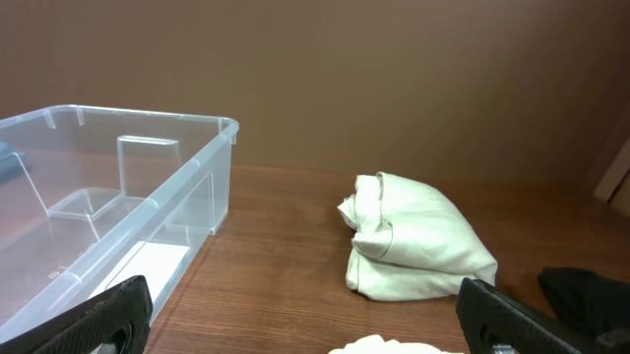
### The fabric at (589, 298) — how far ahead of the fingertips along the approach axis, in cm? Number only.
17.1

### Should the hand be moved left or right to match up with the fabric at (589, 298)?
right

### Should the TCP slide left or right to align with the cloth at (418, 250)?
right

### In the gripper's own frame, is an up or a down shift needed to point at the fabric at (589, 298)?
down

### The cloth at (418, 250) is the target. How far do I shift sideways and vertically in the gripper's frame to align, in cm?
right: 10.8; down: 13.4

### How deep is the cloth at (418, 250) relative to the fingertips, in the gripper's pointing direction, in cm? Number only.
19.5

